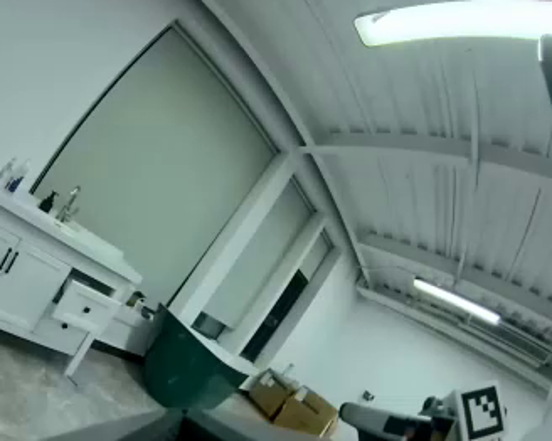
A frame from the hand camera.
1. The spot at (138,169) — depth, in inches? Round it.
approximately 71 inches
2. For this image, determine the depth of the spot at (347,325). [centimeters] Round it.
approximately 452 centimeters
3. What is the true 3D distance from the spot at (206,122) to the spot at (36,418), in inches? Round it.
approximately 95 inches
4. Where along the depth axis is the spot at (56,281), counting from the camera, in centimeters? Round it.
approximately 92 centimeters
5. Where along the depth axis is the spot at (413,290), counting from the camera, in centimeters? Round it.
approximately 431 centimeters
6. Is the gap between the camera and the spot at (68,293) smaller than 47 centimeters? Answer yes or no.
no
